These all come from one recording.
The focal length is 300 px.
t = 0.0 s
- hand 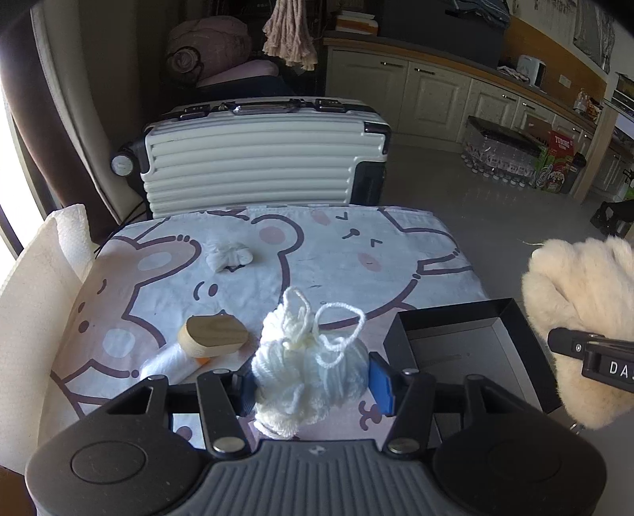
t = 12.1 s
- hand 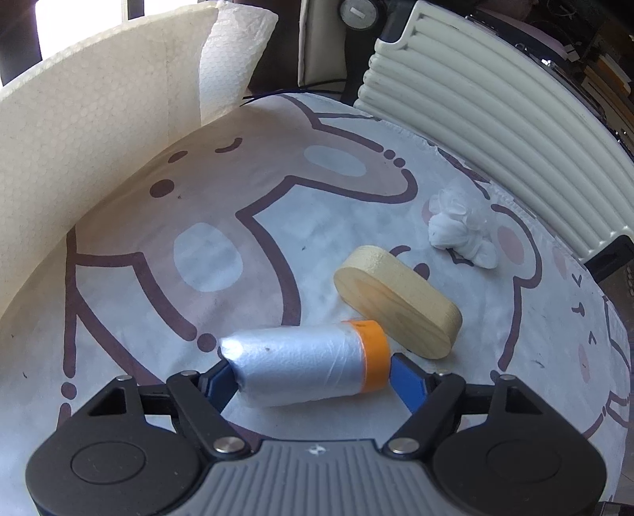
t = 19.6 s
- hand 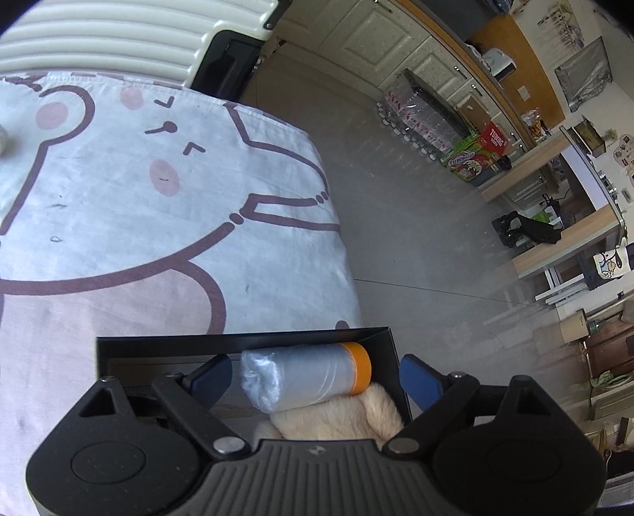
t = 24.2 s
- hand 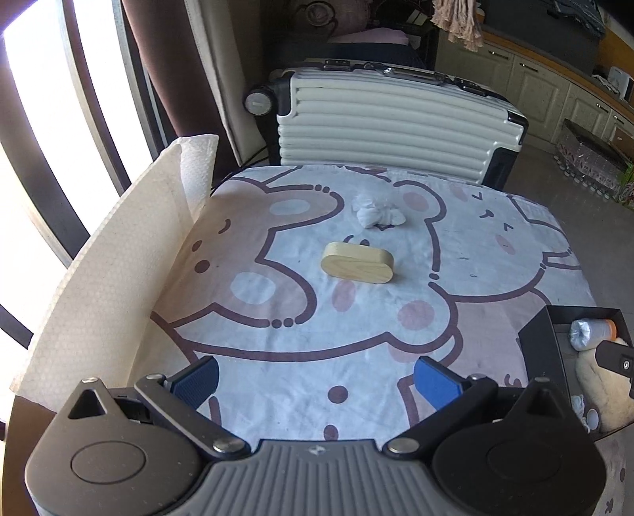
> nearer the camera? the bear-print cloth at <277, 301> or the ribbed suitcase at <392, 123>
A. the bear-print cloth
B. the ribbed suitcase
A. the bear-print cloth
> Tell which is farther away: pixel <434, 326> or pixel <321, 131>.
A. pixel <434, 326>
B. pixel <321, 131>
B. pixel <321, 131>
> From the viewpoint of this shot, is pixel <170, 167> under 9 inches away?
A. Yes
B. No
B. No
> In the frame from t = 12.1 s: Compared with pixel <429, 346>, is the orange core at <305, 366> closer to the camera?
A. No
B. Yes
B. Yes
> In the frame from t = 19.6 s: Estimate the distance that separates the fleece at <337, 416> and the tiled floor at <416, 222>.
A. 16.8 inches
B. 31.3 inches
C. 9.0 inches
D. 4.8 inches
B. 31.3 inches
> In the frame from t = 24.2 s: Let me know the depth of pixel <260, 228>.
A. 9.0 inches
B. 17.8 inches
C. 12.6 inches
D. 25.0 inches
B. 17.8 inches
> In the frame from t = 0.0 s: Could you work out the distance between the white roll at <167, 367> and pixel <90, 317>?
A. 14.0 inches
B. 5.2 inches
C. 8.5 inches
C. 8.5 inches
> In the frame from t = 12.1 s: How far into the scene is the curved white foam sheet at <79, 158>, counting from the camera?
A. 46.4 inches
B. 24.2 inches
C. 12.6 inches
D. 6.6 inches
D. 6.6 inches
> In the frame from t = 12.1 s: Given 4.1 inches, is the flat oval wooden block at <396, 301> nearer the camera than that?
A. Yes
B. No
B. No
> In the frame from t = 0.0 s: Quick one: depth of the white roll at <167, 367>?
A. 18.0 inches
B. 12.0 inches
B. 12.0 inches
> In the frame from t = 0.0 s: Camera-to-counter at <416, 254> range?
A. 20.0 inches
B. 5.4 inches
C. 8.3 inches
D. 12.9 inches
A. 20.0 inches
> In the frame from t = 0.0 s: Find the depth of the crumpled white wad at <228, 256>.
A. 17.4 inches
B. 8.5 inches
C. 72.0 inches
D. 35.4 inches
A. 17.4 inches
